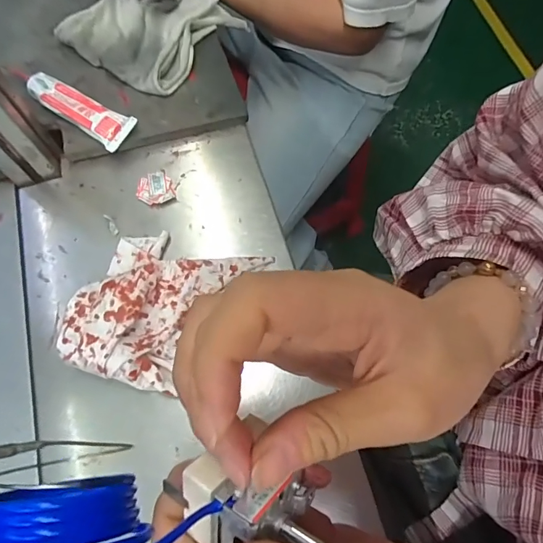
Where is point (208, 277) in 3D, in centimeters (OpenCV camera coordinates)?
(-5.0, 0.5, 33.0)

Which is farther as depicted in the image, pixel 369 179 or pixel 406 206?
pixel 369 179

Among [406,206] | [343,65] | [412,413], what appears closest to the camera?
[412,413]

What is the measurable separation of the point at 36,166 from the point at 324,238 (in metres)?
0.865

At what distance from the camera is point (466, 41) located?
140.4 centimetres

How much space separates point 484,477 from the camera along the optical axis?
9.49 inches

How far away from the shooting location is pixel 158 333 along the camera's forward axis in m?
0.312

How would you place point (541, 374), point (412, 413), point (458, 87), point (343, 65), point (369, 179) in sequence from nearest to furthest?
point (412, 413) < point (541, 374) < point (343, 65) < point (369, 179) < point (458, 87)

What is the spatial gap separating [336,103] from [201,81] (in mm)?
271

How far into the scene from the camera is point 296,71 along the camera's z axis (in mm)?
632

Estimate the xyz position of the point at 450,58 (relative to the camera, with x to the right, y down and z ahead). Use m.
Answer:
(0.616, -0.730, 1.416)

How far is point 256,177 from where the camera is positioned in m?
0.385

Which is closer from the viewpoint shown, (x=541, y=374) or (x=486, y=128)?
(x=541, y=374)

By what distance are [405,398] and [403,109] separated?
4.386 ft

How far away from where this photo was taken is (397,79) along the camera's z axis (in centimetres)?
63.2

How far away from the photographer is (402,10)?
46.1 centimetres

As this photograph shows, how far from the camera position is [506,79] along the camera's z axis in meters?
1.467

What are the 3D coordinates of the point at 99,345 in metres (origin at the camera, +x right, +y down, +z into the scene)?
(-0.122, 0.052, 0.293)

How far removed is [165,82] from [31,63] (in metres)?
0.151

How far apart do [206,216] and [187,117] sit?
0.347 feet

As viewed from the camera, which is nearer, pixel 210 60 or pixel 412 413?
pixel 412 413

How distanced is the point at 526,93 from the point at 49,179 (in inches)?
15.22

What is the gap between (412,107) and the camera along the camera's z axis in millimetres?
1296
